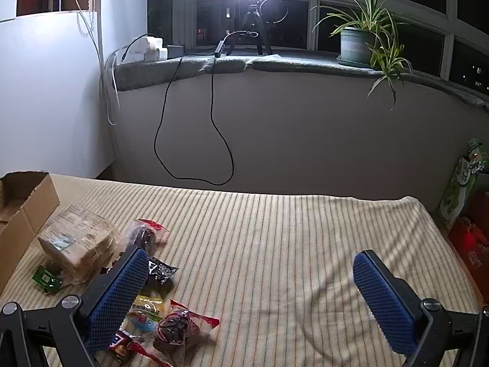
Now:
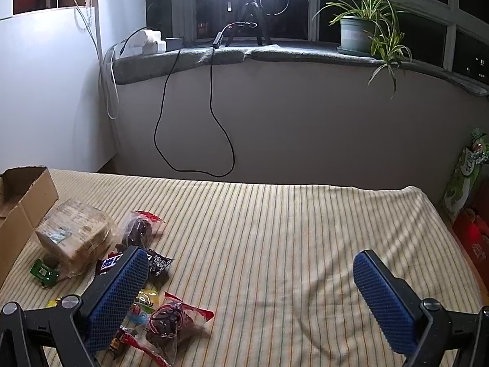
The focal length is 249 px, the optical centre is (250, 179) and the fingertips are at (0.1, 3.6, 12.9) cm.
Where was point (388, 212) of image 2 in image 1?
[386, 222]
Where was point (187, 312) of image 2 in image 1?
[193, 320]
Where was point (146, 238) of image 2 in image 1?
[150, 247]
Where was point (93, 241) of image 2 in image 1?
[98, 248]
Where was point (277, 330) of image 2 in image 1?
[281, 337]
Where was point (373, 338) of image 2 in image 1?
[373, 344]
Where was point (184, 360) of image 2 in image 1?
out of view
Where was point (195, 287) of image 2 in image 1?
[200, 295]
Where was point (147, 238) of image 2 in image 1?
[151, 246]
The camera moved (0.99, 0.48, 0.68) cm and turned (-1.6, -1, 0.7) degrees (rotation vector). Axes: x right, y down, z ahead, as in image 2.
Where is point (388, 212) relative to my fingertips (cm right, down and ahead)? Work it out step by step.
In image 1: (386, 222)
Lens distortion: too large to triangulate
Depth: about 31.5 cm
Right of the camera: about 19.7 cm
Down from the camera: about 4.6 cm
From the fingertips = (right, down, depth) - fingertips = (19.7, 4.6, 31.5) - (0.1, 3.6, 12.9) = (19.6, 1.0, 18.6) cm
Is that point where the fingertips would close? no
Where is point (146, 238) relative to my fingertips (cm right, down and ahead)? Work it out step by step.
In image 1: (150, 247)
Lens distortion: too large to triangulate
Depth: about 27.6 cm
Right of the camera: about -12.6 cm
Down from the camera: about 7.1 cm
From the fingertips = (right, down, depth) - fingertips = (-12.6, 7.1, 27.6) - (0.1, 3.6, 12.9) = (-12.7, 3.5, 14.7) cm
Is that point where the fingertips would close? no
